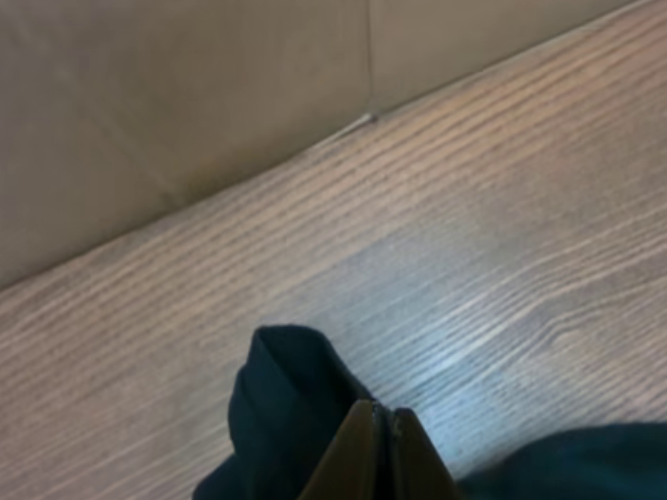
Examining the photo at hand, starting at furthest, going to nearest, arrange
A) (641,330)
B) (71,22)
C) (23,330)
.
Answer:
1. (23,330)
2. (641,330)
3. (71,22)

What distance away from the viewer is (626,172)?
296mm

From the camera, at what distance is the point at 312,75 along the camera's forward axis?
0.922ft

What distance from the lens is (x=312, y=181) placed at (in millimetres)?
317

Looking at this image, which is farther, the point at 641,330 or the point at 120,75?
the point at 641,330

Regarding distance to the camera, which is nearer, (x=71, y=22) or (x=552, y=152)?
(x=71, y=22)

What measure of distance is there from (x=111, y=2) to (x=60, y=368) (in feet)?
0.65

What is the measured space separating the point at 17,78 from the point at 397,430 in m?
0.20

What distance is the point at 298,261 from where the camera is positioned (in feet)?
0.98

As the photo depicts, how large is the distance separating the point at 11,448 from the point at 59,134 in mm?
168

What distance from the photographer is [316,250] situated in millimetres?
300

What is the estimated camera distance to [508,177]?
11.96 inches

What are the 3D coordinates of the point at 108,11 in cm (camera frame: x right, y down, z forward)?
(-8.5, -9.1, 19.9)

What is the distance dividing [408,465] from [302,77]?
0.25 meters

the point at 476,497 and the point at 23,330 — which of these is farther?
the point at 23,330

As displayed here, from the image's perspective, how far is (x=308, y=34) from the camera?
0.838ft

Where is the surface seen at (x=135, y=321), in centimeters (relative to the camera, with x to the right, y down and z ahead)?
(-11.1, 4.1, 29.6)

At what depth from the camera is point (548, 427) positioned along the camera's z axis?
250 millimetres

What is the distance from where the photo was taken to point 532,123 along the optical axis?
1.038ft

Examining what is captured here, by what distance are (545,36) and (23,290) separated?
0.38 meters

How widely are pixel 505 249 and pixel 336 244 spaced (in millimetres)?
100

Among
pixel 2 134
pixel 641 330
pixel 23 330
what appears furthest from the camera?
pixel 23 330

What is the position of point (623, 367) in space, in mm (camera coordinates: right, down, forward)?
(158, 64, 256)
